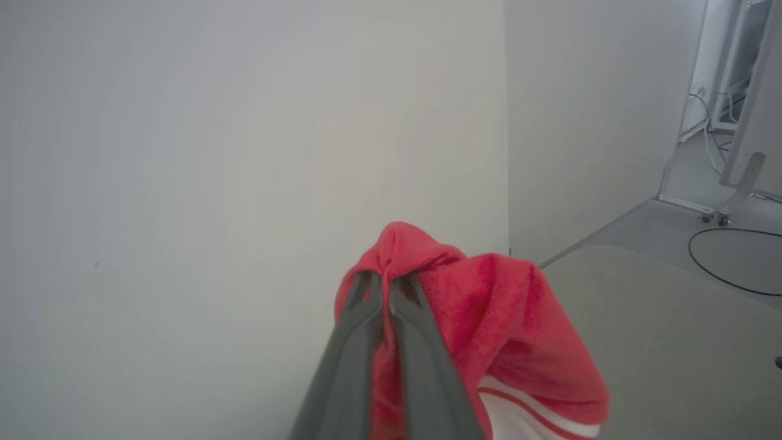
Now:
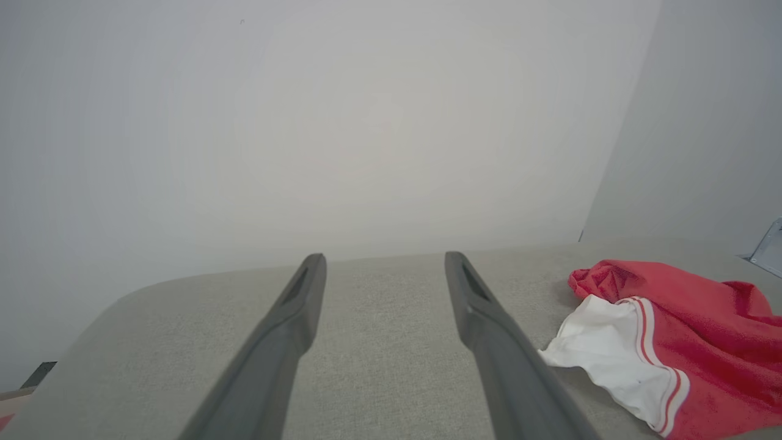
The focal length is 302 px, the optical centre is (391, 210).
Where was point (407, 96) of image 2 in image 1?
[319, 252]
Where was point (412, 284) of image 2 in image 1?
out of view
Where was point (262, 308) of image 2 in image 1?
out of view
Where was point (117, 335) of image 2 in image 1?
out of view
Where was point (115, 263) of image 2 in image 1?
out of view
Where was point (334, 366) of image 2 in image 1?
out of view
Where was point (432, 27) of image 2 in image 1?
[324, 187]
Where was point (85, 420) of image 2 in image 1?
out of view
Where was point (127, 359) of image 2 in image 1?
out of view
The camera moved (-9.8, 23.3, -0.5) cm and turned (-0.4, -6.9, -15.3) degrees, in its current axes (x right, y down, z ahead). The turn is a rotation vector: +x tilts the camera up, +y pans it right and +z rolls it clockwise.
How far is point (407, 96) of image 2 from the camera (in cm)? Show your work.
Same point in image 1: (319, 252)
Lens distortion: small
With the camera's turn undone = (319, 252) rotated by (0.4, 6.9, 15.3) degrees = (348, 234)
Disparity in y = 234 − 96 = 138 px
Pixels from centre = 234 − 210 = 24 px
Depth = (focal length × move down − pixels from centre × move ahead) / disparity = (302 × 23.3 − 24 × (-0.5)) / 138 = (7036.6 − (-12)) / 138 = 7048.6 / 138 = 51.1 cm
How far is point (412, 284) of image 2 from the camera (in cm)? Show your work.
Same point in image 1: out of view, so can't triangulate
Estimated depth ≈ 40.4 cm
